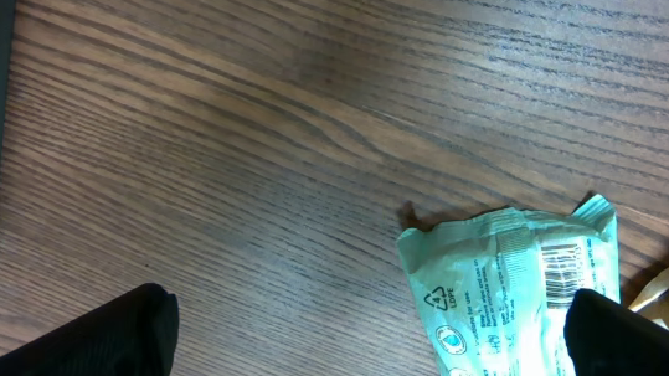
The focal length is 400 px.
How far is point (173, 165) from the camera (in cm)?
17.5
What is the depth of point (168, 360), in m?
0.096
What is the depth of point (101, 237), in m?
0.190
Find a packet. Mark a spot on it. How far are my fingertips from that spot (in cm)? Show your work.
Where the fingertips would meet: at (360, 309), depth ≈ 9.5 cm
Packet: at (499, 268), depth ≈ 15.1 cm
Ahead = object depth - fingertip depth = 15.1 - 9.5 = 5.6 cm
Right of the fingertips ≈ 5.2 cm
Down from the fingertips ≈ 0.5 cm
Distance = √(ahead² + right² + down²) = √(5.6² + 5.2² + 0.5²) = 7.7 cm
